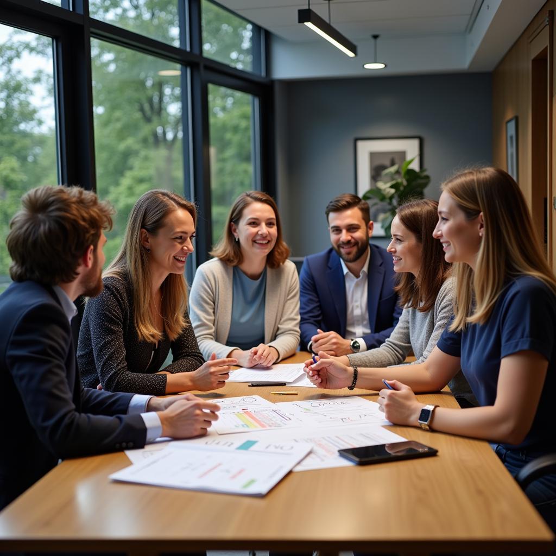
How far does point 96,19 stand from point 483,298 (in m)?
3.05

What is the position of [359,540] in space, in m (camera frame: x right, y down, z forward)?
(0.14, 0.45, 1.17)

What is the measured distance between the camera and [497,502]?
52.1 inches

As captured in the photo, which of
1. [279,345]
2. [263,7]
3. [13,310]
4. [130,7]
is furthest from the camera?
[263,7]

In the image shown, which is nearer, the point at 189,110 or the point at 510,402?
the point at 510,402

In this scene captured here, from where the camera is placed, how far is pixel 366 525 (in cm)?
123

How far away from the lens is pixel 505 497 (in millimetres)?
1349

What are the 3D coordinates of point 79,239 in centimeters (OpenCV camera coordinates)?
(-50, -10, 171)

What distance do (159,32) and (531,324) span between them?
391cm

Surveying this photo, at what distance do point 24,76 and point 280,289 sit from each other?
1.68 metres

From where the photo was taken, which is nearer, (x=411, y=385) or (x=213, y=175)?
(x=411, y=385)

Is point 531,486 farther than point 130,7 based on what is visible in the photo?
No

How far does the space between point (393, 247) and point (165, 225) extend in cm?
91

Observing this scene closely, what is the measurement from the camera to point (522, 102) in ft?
16.9

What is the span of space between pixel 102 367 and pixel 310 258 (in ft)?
5.93

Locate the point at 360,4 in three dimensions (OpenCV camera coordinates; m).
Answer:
(0.64, -2.13, 5.25)

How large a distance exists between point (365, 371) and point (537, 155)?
3243 millimetres

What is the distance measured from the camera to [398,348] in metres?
2.79

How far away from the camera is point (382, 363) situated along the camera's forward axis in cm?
272

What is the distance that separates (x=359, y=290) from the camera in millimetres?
3645

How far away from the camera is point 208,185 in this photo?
5.52 metres

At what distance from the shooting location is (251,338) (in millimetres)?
3252

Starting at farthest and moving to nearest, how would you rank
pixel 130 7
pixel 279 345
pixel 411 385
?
pixel 130 7 → pixel 279 345 → pixel 411 385
